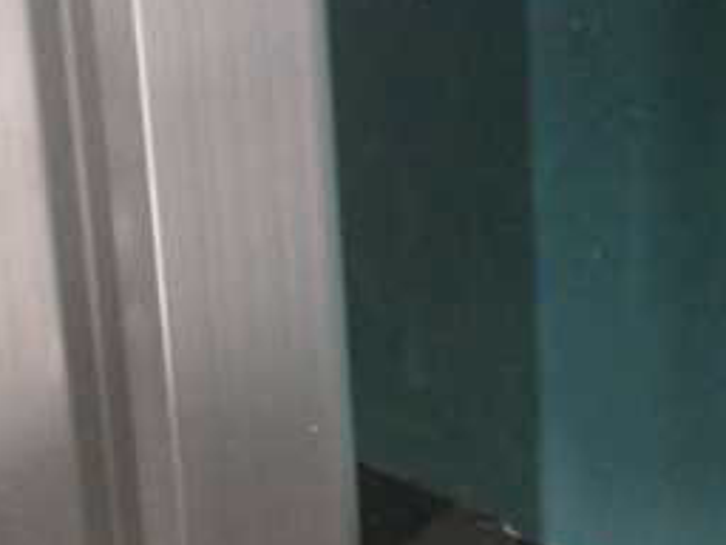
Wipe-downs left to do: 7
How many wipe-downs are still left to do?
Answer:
There are 7 wipe-downs left to do.
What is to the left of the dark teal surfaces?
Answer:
A silvery-grey, metallic-looking panel is to the left of them.
In this picture, how far from the camera is the spot at (106, 342), in centimetres?
Answer:
11.3 centimetres
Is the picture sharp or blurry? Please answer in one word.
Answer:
Blurry
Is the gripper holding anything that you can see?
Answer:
Nothing that I can see
